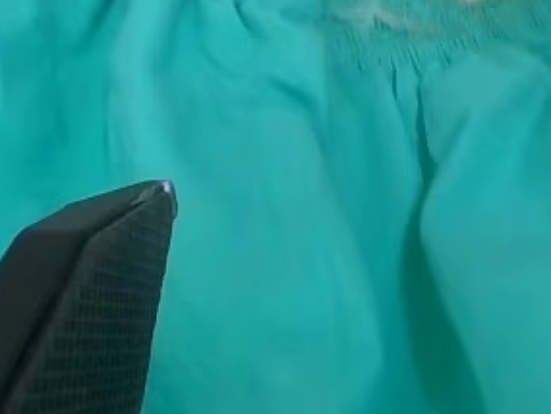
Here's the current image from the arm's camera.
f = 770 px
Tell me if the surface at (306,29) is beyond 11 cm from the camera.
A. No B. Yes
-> B
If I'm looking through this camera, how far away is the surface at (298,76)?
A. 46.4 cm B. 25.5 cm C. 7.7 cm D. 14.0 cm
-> B
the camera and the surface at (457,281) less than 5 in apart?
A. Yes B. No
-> B
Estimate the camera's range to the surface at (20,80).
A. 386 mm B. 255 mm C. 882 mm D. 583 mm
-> B
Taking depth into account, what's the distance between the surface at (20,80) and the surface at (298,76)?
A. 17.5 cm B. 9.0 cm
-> B
